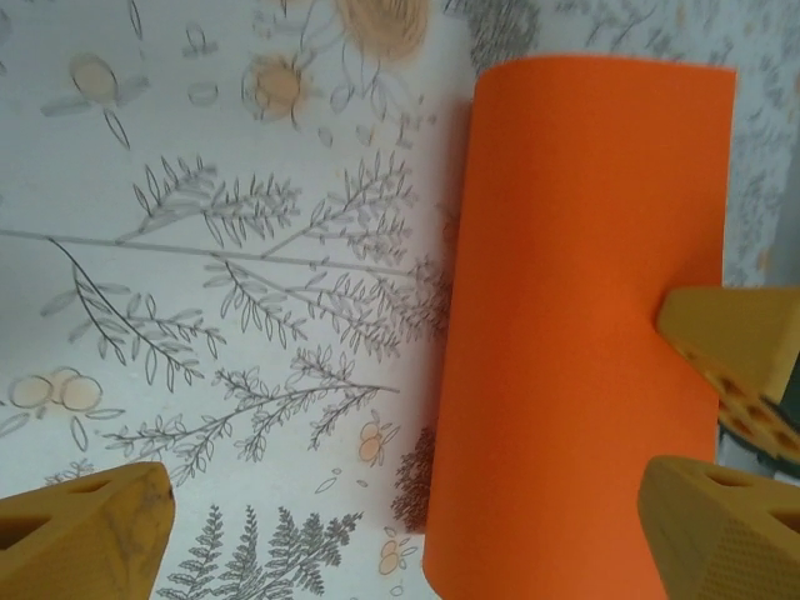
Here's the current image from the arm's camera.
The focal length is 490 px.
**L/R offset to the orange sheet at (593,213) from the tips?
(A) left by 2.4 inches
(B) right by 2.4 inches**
B

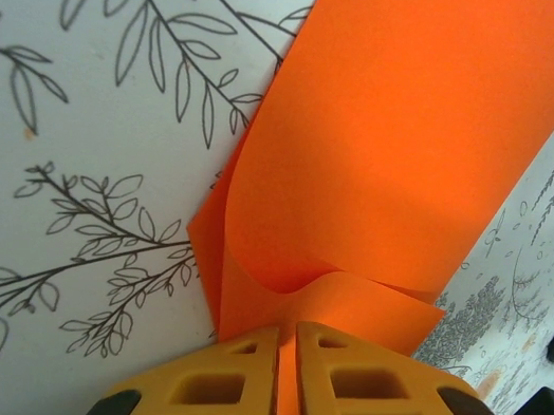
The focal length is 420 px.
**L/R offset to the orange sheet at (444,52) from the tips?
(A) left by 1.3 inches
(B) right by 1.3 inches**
B

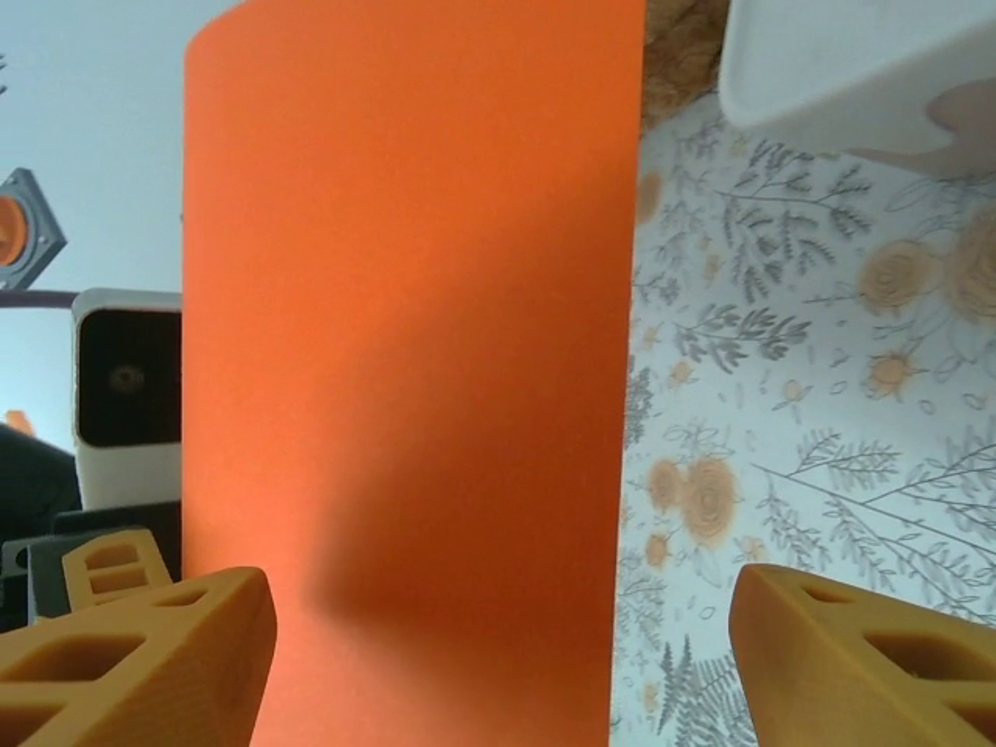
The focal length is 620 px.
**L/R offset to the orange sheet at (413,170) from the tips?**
left by 0.5 inches

